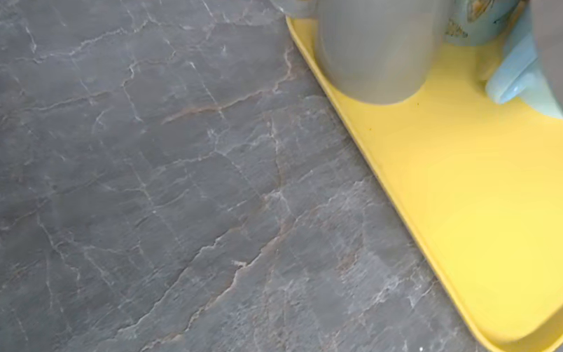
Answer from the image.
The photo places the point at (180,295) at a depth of 27.4 cm.
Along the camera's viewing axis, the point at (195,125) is 30.6 cm out.
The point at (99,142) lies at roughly 30.5 cm from the camera.
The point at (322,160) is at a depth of 29.5 cm.
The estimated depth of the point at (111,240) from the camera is 28.6 cm.
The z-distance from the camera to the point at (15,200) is 29.6 cm.
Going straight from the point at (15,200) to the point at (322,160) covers 15.6 cm.
